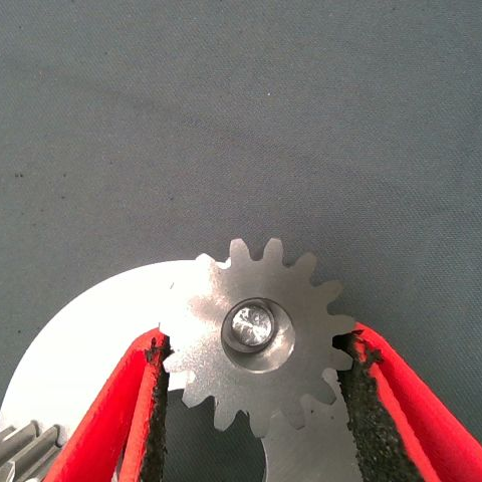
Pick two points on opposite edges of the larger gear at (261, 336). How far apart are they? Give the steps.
True size ≈ 3.9 cm
Opposite edges: (213, 423), (308, 253)
Size in pixels = √((308 - 213)² + (423 - 253)²) = 195 px
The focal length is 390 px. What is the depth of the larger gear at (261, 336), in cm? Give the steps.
Distance from the camera = focal length · true size / size in pixels = 390 · 3.9 / 195 = 7.8 cm
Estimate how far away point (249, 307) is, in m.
0.084
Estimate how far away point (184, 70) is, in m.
0.148
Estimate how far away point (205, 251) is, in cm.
14.3
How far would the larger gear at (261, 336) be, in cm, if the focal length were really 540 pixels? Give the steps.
Distance from the camera = focal length · true size / size in pixels = 540 · 3.9 / 195 = 10.8 cm
